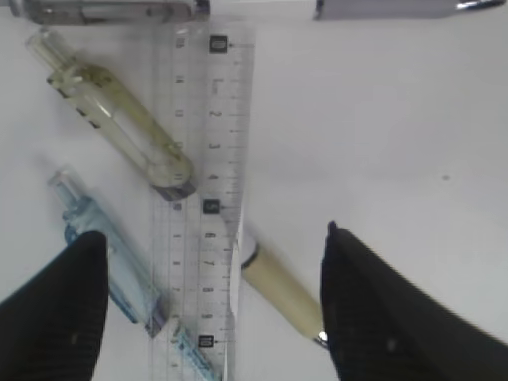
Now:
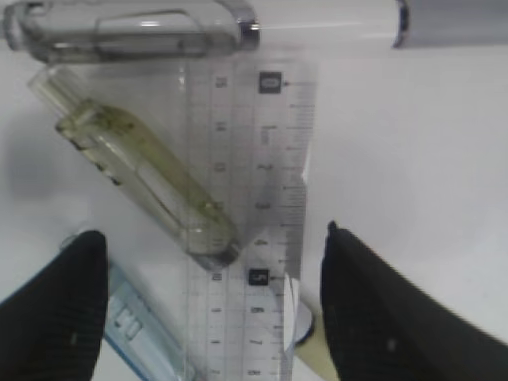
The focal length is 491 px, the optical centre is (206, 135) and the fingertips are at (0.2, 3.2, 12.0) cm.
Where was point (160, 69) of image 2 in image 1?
[132, 33]
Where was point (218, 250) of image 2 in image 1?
[179, 183]
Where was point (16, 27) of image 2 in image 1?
out of view
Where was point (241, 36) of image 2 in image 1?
[196, 7]
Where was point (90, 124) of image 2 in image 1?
[75, 77]
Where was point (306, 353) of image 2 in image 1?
[251, 275]
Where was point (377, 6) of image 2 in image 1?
out of view
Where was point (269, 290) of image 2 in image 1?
[220, 218]
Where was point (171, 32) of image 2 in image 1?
[141, 2]
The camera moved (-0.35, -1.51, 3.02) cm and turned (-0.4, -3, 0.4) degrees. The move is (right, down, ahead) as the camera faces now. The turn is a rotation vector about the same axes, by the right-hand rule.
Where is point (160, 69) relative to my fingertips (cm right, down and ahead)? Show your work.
Same point in image 1: (132, 33)
Lens distortion: small
Without the rotation = (132, 33) rotated by (0.4, 3, -0.4) degrees = (157, 31)
Parallax in y = 31 - 69 = -38 px
Pixels from centre = 31 - 135 = -104 px
Depth = (focal length * move down - pixels from centre * move ahead) / parallax = (491 * (-1.51) - (-104) * 3.02) / (-38) = (-741.41 - (-314.08)) / (-38) = -427.33 / (-38) = 11.2 cm
Right of the camera = (x - centre x) * depth / focal length = (160 - 206) * 11.2 / 491 = -1.0 cm
Down from the camera = (y - centre y) * depth / focal length = (69 - 135) * 11.2 / 491 = -1.5 cm
Offset = (right, down, depth) - fingertips = (-1.0, -1.5, 11.2) - (0.2, 3.2, 12.0) = (-1.2, -4.7, -0.8) cm
Between the fingers? no
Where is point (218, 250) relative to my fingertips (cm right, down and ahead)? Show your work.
Same point in image 1: (179, 183)
Lens distortion: small
Without the rotation = (179, 183) rotated by (0.4, 3, -0.4) degrees = (205, 180)
Parallax in y = 180 - 250 = -70 px
Pixels from centre = 180 - 135 = 45 px
Depth = (focal length * move down - pixels from centre * move ahead) / parallax = (491 * (-1.51) - 45 * 3.02) / (-70) = (-741.41 - 135.9) / (-70) = -877.31 / (-70) = 12.5 cm
Right of the camera = (x - centre x) * depth / focal length = (218 - 206) * 12.5 / 491 = 0.3 cm
Down from the camera = (y - centre y) * depth / focal length = (250 - 135) * 12.5 / 491 = 2.9 cm
Offset = (right, down, depth) - fingertips = (0.3, 2.9, 12.5) - (0.2, 3.2, 12.0) = (0.1, -0.3, 0.5) cm
Between the fingers? maybe
